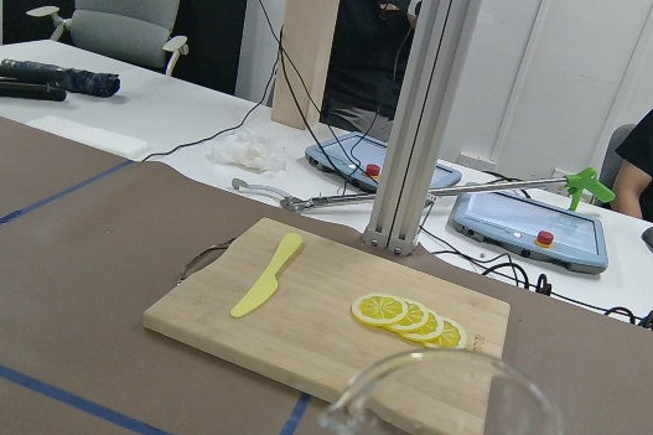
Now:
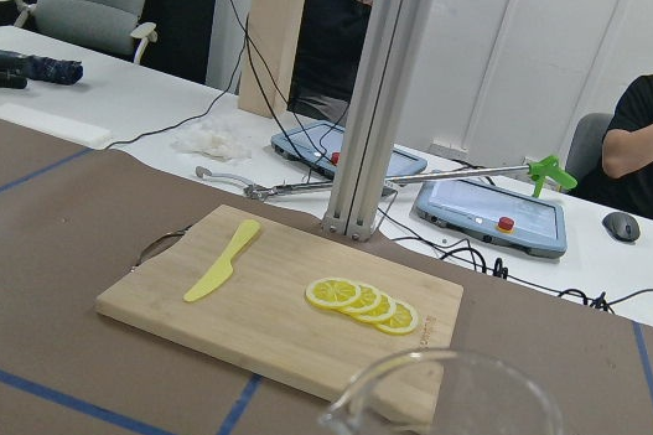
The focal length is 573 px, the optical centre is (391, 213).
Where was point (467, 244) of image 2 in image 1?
[508, 259]
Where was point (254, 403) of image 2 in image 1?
[304, 424]
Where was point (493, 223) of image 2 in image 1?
[532, 237]
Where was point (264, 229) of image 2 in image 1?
[307, 243]
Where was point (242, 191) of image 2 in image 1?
[278, 203]
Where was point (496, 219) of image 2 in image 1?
[534, 234]
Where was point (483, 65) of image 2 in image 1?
[512, 76]
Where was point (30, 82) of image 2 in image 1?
[69, 94]
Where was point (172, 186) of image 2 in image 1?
[213, 199]
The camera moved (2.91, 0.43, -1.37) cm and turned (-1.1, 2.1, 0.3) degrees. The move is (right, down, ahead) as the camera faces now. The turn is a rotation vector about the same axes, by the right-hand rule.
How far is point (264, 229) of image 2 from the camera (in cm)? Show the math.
Same point in image 1: (307, 243)
Lens distortion: small
Corrected for the turn = (307, 243) rotated by (1.1, -2.1, -0.3) degrees = (286, 233)
Shift in x = 286 − 264 = 22 px
Pixels from centre = 286 − 391 = -105 px
Depth = (focal length × move right − pixels from centre × move ahead) ÷ shift = (573 × 2.91 − (-105) × (-1.37)) ÷ 22 = (1667.43 − 143.85) ÷ 22 = 1523.58 ÷ 22 = 69.3 cm
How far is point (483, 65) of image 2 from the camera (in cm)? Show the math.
Same point in image 1: (512, 76)
Lens distortion: small
Corrected for the turn = (512, 76) rotated by (1.1, -2.1, -0.3) degrees = (490, 65)
Shift in x = 490 − 483 = 7 px, too small to triangulate
Depth ≈ 252.4 cm
